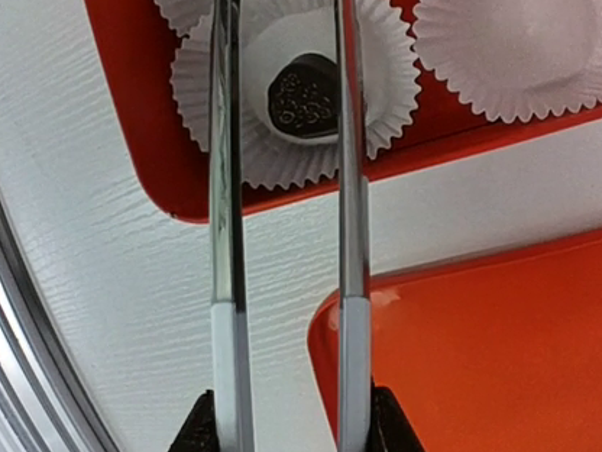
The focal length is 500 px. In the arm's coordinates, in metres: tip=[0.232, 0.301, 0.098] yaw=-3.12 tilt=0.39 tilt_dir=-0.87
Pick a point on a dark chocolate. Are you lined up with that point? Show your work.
Dark chocolate: pixel (303, 89)
Going straight down, the gripper lands at: (291, 415)
Error right in the picture ≈ -0.018 m (as if seen from straight overhead; perspective puts the point's pixel right of the landing spot)
Error up in the picture ≈ 0.063 m
Picture right, in the arm's axes = (cos(yaw), sin(yaw)) = (cos(-3.12), sin(-3.12)) = (-1.000, -0.022)
Picture up, in the arm's axes = (-sin(yaw), cos(yaw)) = (0.022, -1.000)
Move = error right × picture right + error up × picture up = -0.018 × (-1.000, -0.022) + 0.063 × (0.022, -1.000) = (0.019, -0.063) m
Goal = tip + move = (0.232, 0.301) + (0.019, -0.063) = (0.251, 0.238) m
Distance to move = √(0.019² + (-0.063)²) = 0.066 m
Lined up (within 0.02 m)? 0.066 ≥ 0.02, so no
